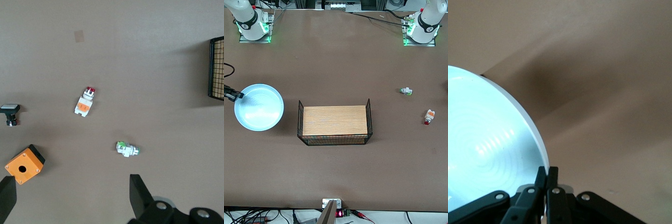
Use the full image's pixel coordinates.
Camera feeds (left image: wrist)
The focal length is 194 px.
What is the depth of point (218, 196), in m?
0.618
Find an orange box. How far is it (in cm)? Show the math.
Pixel: (24, 164)
Opposite edges: (17, 155), (34, 175)
Size in pixels = sqrt((34 - 17)**2 + (175 - 155)**2) = 26 px
Real size ~ 7.4 cm
Depth = focal length * real size / size in pixels = 194 * 7.4 / 26 = 55.2 cm
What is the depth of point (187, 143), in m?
0.580
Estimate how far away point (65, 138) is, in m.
0.586
